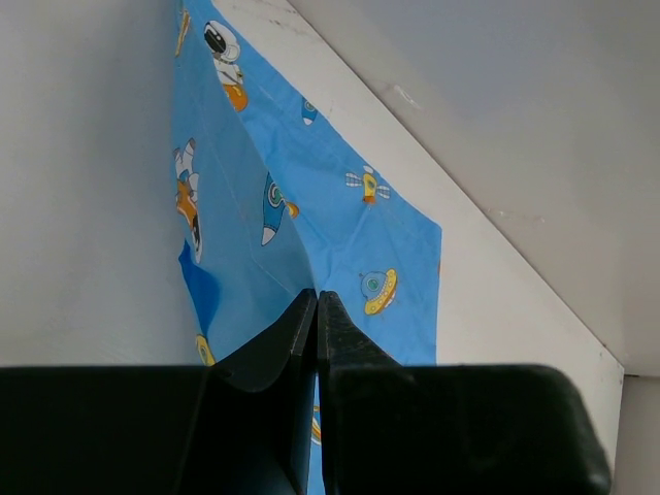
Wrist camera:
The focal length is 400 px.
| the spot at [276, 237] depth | 17.6 centimetres |
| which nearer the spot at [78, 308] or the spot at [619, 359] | the spot at [78, 308] |
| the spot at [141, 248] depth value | 29.4 centimetres |
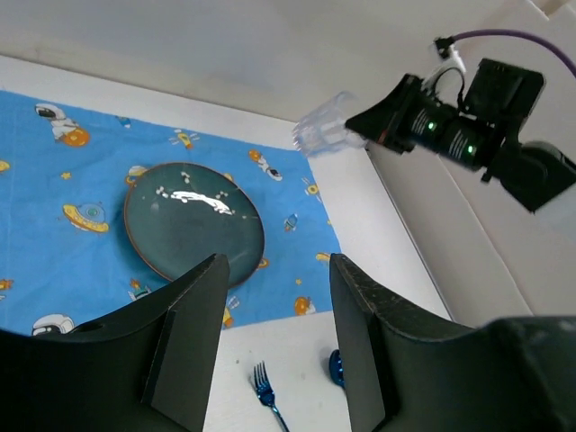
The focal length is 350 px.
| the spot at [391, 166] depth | 101.2 centimetres |
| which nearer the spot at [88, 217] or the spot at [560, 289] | the spot at [88, 217] |
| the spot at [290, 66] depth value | 70.3 centimetres |
